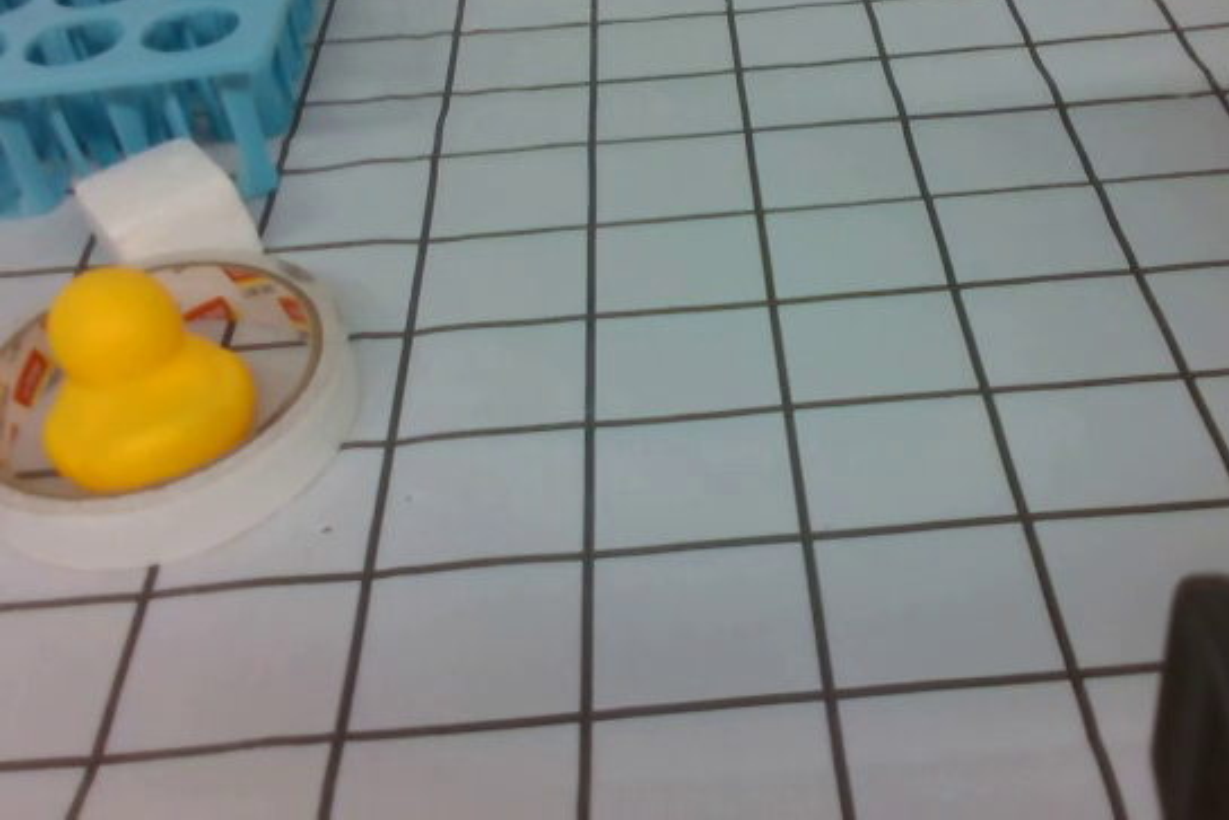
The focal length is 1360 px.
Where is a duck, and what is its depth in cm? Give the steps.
Location: (152, 403)
Opposite edges: (148, 487), (153, 277)
Span in the image = sqrt((153 - 148)^2 + (487 - 277)^2) = 210 px
True span ≈ 4.8 cm
Depth = focal length * true span / span in the image = 1360 * 4.8 / 210 = 31.1 cm
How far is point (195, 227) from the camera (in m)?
0.354
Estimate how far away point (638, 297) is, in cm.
35.4
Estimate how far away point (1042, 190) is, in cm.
38.0
